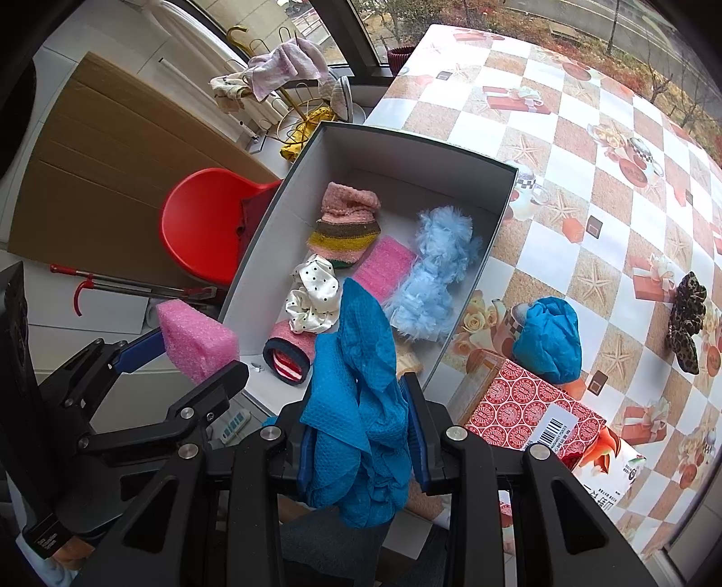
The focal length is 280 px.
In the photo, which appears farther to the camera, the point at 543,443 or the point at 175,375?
the point at 175,375

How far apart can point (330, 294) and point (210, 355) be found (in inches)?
6.21

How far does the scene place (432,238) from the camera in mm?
249

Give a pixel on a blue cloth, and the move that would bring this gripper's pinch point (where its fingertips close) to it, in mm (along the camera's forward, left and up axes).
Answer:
[357,407], offset (-43, 3, 5)

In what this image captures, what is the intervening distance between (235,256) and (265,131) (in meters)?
0.926

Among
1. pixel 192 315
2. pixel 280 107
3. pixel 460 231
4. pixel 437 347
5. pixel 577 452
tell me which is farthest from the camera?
pixel 280 107

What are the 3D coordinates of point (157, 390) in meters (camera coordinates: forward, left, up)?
(0.797, 0.771, -0.307)

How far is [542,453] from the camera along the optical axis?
0.200 feet

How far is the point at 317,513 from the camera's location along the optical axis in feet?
1.087

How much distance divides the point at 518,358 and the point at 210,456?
252 mm

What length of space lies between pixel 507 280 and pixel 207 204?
0.698 metres

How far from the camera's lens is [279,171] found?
109.8cm

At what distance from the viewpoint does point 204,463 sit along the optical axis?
61 millimetres

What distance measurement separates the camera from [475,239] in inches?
10.12

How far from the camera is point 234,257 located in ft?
2.240

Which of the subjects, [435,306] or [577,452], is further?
[435,306]

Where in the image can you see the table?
(587, 136)

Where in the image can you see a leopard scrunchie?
(686, 323)

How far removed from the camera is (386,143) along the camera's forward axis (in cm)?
24.2

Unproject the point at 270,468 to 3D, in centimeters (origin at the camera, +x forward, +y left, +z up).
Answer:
(6.3, 2.5, -4.3)
